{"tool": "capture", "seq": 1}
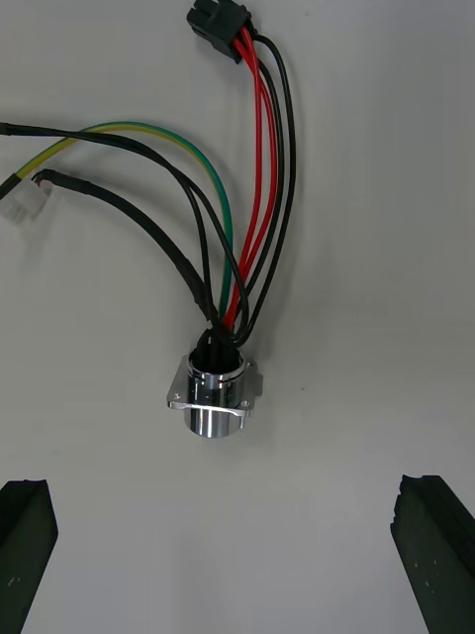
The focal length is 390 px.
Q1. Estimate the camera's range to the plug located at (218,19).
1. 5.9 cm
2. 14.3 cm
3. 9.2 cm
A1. 2.

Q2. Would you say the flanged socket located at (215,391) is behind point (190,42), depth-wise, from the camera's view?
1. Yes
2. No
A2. 2.

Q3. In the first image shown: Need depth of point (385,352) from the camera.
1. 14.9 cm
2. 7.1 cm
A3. 1.

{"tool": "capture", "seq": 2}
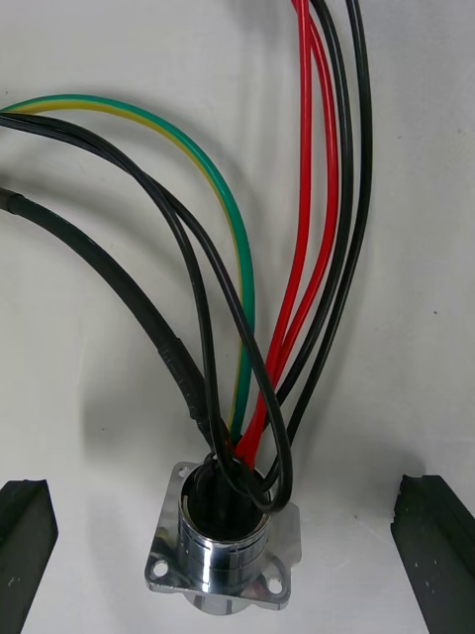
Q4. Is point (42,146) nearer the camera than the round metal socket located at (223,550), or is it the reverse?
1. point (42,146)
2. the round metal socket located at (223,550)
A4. 2.

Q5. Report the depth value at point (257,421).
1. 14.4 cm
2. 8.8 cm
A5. 2.

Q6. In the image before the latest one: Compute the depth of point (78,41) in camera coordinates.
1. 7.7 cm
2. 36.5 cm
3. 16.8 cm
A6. 3.

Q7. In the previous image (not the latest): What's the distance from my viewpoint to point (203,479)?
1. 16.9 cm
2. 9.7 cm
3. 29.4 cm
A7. 1.

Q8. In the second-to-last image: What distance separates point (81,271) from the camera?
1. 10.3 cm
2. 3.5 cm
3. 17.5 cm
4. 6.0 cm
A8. 3.

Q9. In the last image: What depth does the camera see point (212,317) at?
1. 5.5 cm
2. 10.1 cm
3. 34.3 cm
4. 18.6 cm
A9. 2.

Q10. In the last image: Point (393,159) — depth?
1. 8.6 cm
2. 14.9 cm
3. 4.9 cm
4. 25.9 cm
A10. 1.

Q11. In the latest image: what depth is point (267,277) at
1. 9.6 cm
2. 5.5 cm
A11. 1.

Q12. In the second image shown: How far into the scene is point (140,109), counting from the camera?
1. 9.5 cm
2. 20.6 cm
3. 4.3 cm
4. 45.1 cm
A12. 1.

